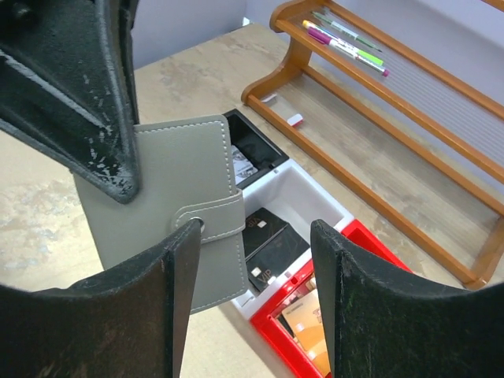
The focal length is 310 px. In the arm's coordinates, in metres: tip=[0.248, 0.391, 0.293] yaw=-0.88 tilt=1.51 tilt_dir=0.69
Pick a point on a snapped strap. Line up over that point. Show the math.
Snapped strap: at (209, 224)
Going straight down, the gripper lands at: (247, 252)
Gap right in the image ≈ -0.022 m
Gap up in the image ≈ 0.005 m
Image right, in the arm's axes = (cos(yaw), sin(yaw)) = (cos(-0.88), sin(-0.88)) = (0.637, -0.771)
Image up, in the arm's axes = (-sin(yaw), cos(yaw)) = (0.771, 0.637)
Move = gap right × image right + gap up × image up = -0.022 × (0.637, -0.771) + 0.005 × (0.771, 0.637) = (-0.010, 0.020) m
Goal = tip + move = (0.248, 0.391) + (-0.010, 0.020) = (0.238, 0.411) m
Distance to move = √((-0.010)² + 0.020²) = 0.022 m
Lined up before moving (within 0.02 m)? 0.022 ≥ 0.02, so no
